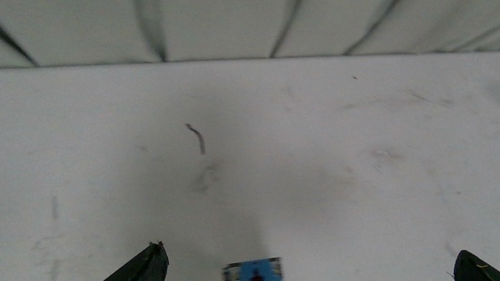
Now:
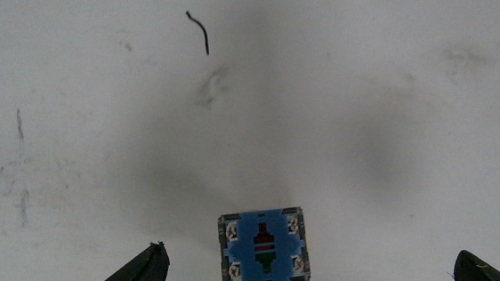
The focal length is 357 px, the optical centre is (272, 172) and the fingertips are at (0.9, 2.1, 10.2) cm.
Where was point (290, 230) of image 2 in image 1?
[274, 273]
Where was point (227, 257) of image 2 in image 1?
out of view
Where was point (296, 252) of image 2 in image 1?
out of view
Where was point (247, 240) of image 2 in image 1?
[246, 280]
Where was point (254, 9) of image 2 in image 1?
[236, 121]
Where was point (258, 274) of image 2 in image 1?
out of view
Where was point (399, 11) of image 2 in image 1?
[338, 123]
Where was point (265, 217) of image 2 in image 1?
[257, 264]
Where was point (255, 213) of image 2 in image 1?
[251, 262]
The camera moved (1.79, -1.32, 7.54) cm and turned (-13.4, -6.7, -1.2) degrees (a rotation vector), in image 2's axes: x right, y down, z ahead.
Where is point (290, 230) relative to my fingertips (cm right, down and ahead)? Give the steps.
In image 1: (274, 273)
Lens distortion: small
With the camera's turn undone = (274, 273) rotated by (13.4, 6.7, 1.2) degrees = (314, 188)
Parallax in y = 188 - 230 = -42 px
Pixels from centre = 188 - 172 = 16 px
Depth = (focal length * move down - pixels from centre * move ahead) / parallax = (357 * (-1.32) - 16 * 7.54) / (-42) = (-471.24 - 120.64) / (-42) = -591.88 / (-42) = 14.1 cm
Right of the camera = (x - centre x) * depth / focal length = (290 - 272) * 14.1 / 357 = 0.7 cm
Down from the camera = (y - centre y) * depth / focal length = (230 - 172) * 14.1 / 357 = 2.3 cm
Offset = (right, down, depth) - fingertips = (0.7, 2.3, 14.1) - (0.9, 2.1, 10.2) = (-0.2, 0.2, 3.9) cm
Would the fingertips close on that exact spot? no
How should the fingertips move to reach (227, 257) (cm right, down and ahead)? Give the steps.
In image 1: out of view, so can't triangulate
Estimated depth: about 13.9 cm
Right of the camera = (x - centre x) * depth / focal length = (227 - 272) * 13.9 / 357 = -1.8 cm
Down from the camera = (y - centre y) * depth / focal length = (257 - 172) * 13.9 / 357 = 3.3 cm
Offset = (right, down, depth) - fingertips = (-1.8, 3.3, 13.9) - (0.9, 2.1, 10.2) = (-2.7, 1.2, 3.7) cm
Would the fingertips close on that exact spot? no
